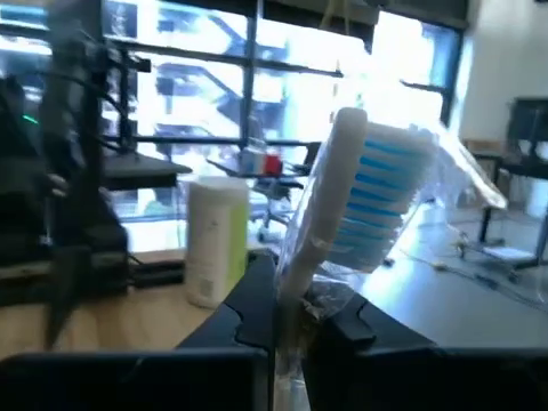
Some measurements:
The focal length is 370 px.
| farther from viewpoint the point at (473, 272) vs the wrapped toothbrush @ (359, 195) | The point at (473, 272) |
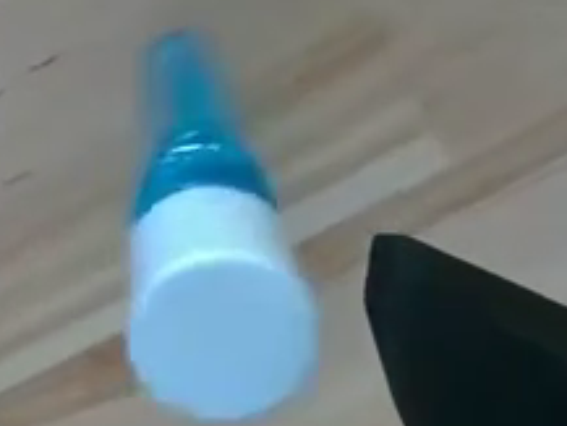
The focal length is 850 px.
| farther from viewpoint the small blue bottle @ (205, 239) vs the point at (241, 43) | The point at (241, 43) |
